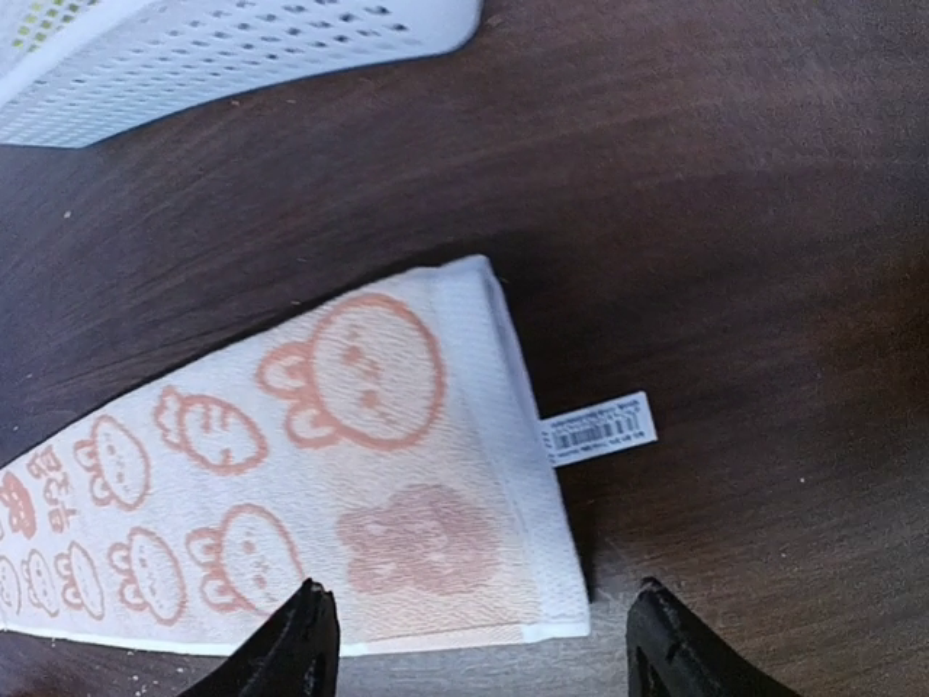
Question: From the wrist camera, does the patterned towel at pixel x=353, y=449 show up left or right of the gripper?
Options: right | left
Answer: left

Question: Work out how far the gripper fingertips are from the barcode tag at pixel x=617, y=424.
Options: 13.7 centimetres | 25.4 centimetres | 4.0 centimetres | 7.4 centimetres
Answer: 7.4 centimetres

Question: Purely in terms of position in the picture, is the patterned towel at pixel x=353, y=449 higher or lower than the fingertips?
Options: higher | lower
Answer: higher

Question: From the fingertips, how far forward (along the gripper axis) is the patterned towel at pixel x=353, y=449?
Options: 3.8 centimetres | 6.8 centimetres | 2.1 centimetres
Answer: 6.8 centimetres

